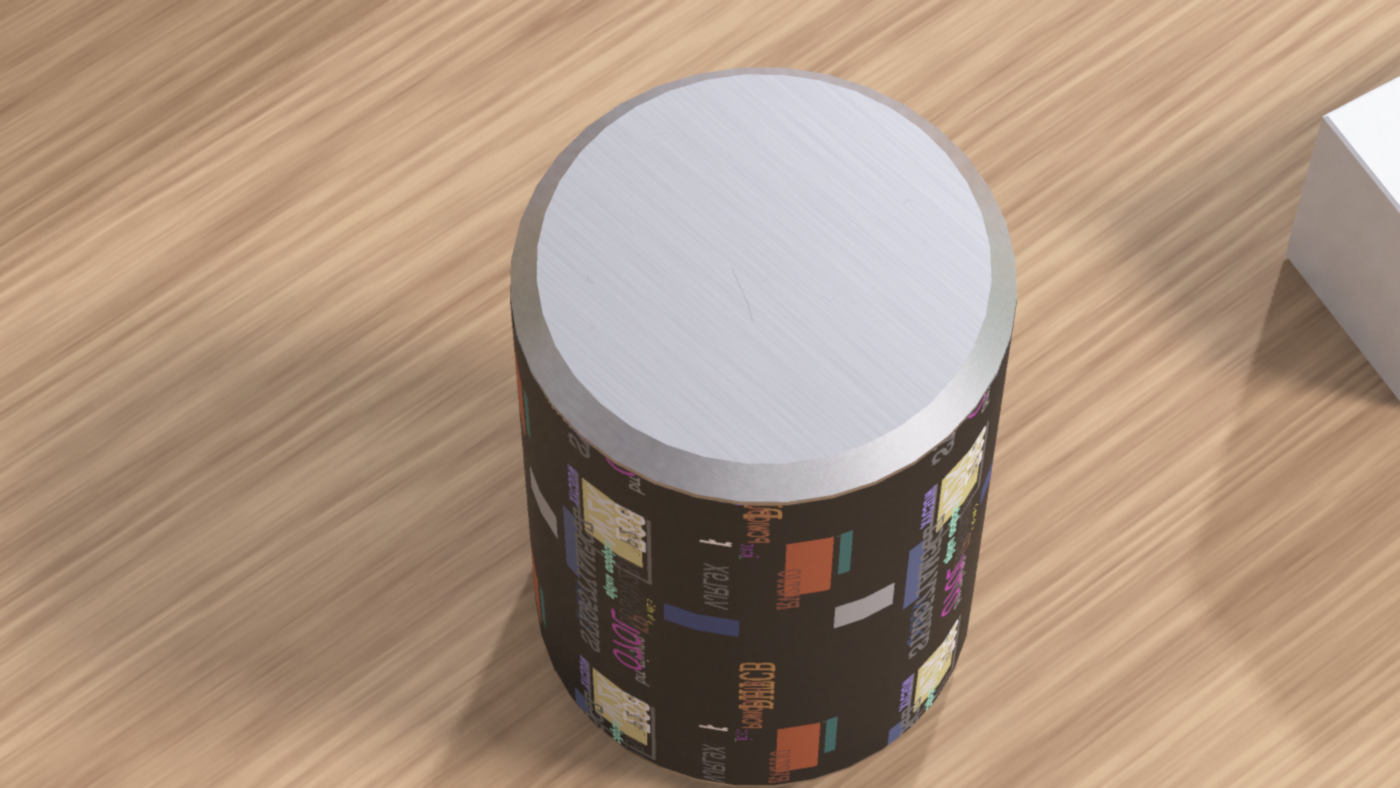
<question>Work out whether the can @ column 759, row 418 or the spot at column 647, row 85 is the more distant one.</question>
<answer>The spot at column 647, row 85 sits farther back.</answer>
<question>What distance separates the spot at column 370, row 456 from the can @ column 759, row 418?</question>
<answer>It comes to 5 inches.</answer>
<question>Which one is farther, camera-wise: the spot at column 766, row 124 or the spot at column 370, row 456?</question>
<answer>I'd go with the spot at column 370, row 456.</answer>
